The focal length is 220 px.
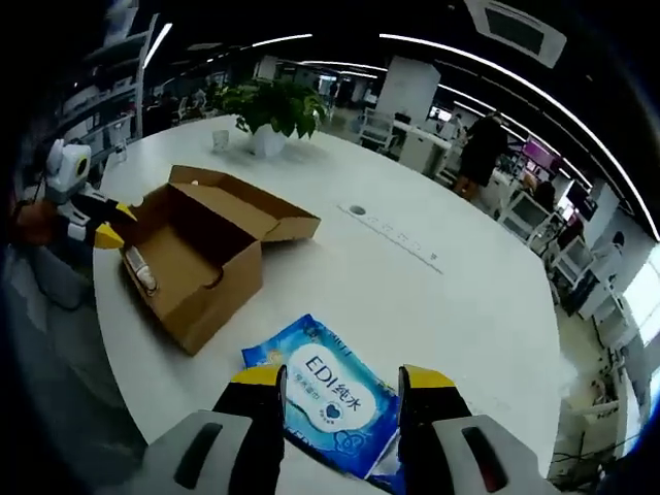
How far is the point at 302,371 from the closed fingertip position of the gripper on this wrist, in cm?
11.4

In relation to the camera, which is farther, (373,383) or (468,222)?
(468,222)

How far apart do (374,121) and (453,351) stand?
3.361 m

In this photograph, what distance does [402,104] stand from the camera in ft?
13.605

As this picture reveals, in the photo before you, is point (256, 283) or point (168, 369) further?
point (256, 283)

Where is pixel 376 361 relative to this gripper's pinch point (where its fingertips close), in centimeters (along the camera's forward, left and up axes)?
(14.6, -3.9, -7.6)

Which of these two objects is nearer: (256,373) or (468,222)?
(256,373)

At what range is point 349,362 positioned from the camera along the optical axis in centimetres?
23.1

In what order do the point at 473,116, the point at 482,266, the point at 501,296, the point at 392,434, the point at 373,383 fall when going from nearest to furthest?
1. the point at 392,434
2. the point at 373,383
3. the point at 501,296
4. the point at 482,266
5. the point at 473,116

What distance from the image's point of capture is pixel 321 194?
557 millimetres

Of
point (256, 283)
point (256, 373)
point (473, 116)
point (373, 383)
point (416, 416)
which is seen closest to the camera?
point (416, 416)

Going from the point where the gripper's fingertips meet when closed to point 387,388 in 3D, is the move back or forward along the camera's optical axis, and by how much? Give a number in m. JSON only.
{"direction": "forward", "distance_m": 0.089}

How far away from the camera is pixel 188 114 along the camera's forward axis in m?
3.311

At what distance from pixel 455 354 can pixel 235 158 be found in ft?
2.756

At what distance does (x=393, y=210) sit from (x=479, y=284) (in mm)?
300

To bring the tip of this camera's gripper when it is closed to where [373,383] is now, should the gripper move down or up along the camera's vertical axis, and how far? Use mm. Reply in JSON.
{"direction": "down", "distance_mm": 79}

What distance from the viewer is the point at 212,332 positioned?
237 millimetres

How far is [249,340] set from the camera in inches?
10.03

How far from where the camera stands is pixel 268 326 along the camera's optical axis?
277 millimetres

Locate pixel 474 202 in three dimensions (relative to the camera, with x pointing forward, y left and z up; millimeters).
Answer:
(2373, -1753, 808)

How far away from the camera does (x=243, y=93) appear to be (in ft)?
1.471

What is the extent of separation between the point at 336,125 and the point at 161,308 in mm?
4987

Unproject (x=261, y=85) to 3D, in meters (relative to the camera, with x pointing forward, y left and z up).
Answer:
(0.456, 0.235, 0.538)

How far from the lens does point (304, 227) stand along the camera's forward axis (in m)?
0.349

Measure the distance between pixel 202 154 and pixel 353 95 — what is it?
18.465 feet

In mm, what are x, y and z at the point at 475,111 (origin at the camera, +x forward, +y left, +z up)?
(4005, -3716, 4189)

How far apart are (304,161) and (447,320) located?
26.51 inches
